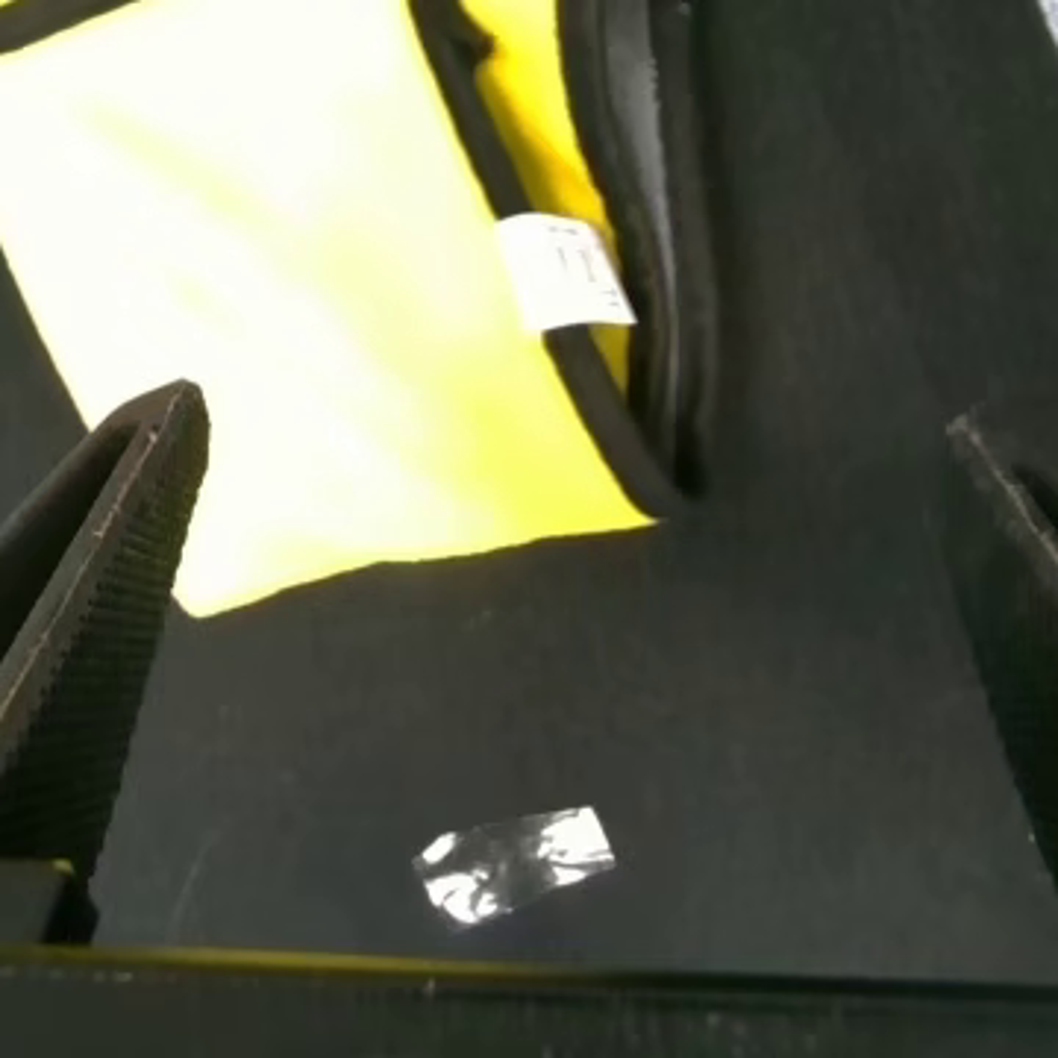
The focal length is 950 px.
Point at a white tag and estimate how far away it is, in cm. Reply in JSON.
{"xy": [568, 292], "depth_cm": 19.1}
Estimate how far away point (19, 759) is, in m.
0.07
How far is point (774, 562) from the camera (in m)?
0.26
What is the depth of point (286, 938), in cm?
30.7
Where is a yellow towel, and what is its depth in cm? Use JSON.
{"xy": [236, 204], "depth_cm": 20.3}
